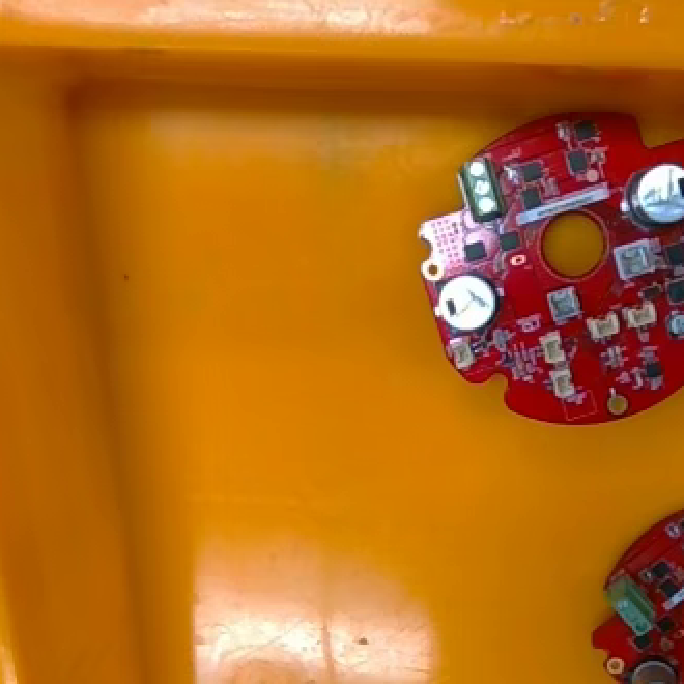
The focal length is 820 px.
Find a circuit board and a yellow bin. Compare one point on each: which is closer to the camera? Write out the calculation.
Circuit board: pixel (668, 239), depth ≈ 23.8 cm
Yellow bin: pixel (229, 454), depth ≈ 27.5 cm
Compare the depths: 23.8 < 27.5
Closer: circuit board
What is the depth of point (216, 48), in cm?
17.4
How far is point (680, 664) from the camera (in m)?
0.29
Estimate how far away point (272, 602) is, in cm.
29.5
